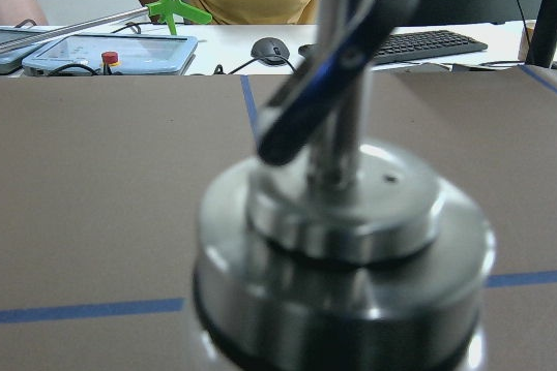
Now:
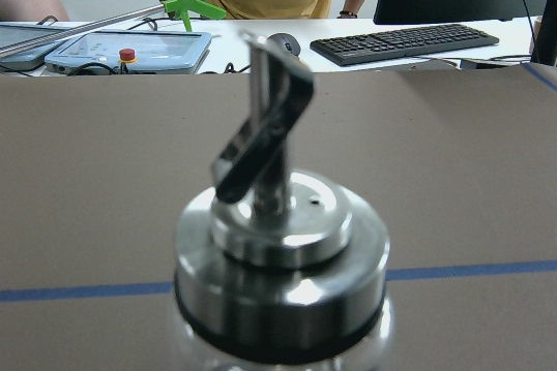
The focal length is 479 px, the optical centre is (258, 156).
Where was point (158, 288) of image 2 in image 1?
[149, 307]
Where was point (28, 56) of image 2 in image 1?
[4, 59]
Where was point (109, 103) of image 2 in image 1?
[91, 105]
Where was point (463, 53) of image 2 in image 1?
[453, 58]
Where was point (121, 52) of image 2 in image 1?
[104, 55]
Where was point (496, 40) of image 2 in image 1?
[484, 47]
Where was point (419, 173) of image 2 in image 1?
hidden
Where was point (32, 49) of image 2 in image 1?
[9, 51]
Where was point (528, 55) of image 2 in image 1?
[517, 60]
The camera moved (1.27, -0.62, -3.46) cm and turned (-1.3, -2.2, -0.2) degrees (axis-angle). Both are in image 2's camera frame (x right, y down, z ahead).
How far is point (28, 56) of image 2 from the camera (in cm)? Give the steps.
Match in image 1: (4, 59)
Lens distortion: small
Corrected for the turn = (4, 59) rotated by (1.3, 2.2, 0.2) degrees = (26, 49)
Parallax in y = 49 − 56 = -7 px, too small to triangulate
Estimated depth ≈ 92.8 cm
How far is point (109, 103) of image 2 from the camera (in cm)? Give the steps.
Match in image 1: (91, 105)
Lens distortion: small
Corrected for the turn = (91, 105) rotated by (1.3, 2.2, 0.2) degrees = (111, 94)
Parallax in y = 94 − 103 = -9 px, too small to triangulate
Estimated depth ≈ 57.3 cm
